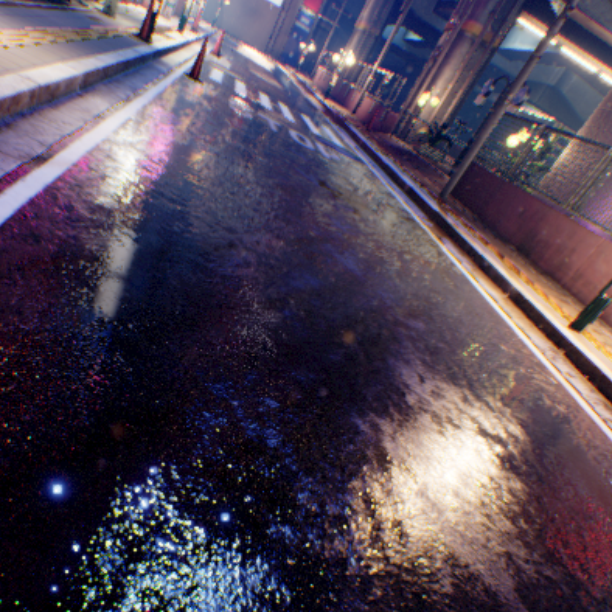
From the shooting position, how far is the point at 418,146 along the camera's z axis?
22.0m

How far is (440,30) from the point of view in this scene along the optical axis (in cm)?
4265

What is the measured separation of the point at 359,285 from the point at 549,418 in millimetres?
1976

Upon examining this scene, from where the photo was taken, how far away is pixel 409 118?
24974mm

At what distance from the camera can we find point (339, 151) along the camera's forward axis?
13598mm

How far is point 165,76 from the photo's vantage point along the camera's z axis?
1011 cm

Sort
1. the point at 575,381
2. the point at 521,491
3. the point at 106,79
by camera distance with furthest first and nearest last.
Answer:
the point at 106,79 → the point at 575,381 → the point at 521,491

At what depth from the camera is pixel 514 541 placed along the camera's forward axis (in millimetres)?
2504

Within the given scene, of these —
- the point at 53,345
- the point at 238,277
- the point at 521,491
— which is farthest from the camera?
the point at 238,277

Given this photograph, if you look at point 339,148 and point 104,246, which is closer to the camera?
point 104,246

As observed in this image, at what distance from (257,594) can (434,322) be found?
12.6ft

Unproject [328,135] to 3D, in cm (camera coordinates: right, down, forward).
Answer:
(56, -487, 1568)

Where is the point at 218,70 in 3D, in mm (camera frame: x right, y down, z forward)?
(-2830, -7169, 16452)

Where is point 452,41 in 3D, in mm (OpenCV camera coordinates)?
(5931, -10805, 23485)

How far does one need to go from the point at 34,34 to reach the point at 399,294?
5.39m

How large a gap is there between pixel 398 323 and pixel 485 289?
353 cm

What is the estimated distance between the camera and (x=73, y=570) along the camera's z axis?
1.26 meters

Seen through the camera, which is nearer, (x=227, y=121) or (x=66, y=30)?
(x=66, y=30)

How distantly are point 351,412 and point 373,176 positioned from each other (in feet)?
34.5

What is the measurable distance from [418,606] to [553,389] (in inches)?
150

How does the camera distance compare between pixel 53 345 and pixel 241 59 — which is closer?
pixel 53 345

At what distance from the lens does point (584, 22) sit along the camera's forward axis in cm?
2327

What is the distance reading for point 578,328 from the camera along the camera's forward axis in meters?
6.83
